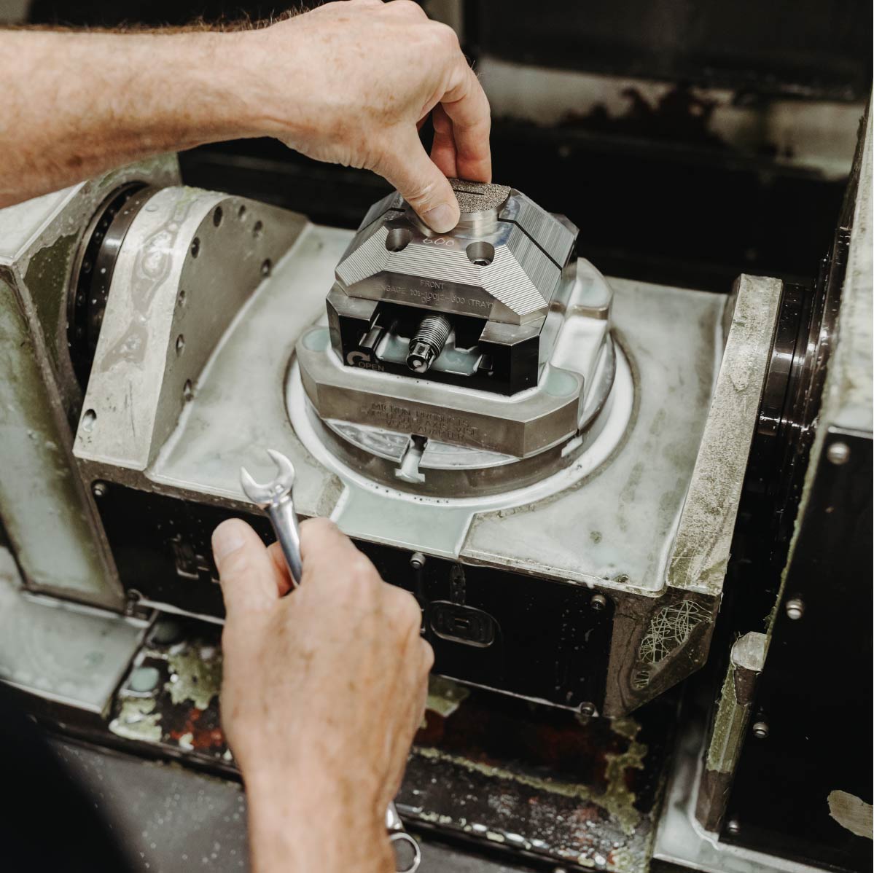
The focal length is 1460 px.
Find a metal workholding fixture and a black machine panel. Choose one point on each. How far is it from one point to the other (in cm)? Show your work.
Metal workholding fixture: at (440, 429), depth ≈ 81.8 cm
Black machine panel: at (447, 594), depth ≈ 81.0 cm
Difference in the image plane ≈ 9.2 cm
Depth difference = 81.8 - 81.0 = 0.8 cm
Straight-line distance = sqrt(difference in the image plane^2 + depth difference^2) = sqrt(9.2^2 + 0.8^2) = 9.2 cm
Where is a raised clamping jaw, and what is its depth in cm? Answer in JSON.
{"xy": [453, 291], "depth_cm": 79.0}
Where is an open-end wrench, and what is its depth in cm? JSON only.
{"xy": [278, 509], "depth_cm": 71.5}
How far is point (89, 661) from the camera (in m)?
0.95
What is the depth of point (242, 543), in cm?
70.9
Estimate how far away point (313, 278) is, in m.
0.97
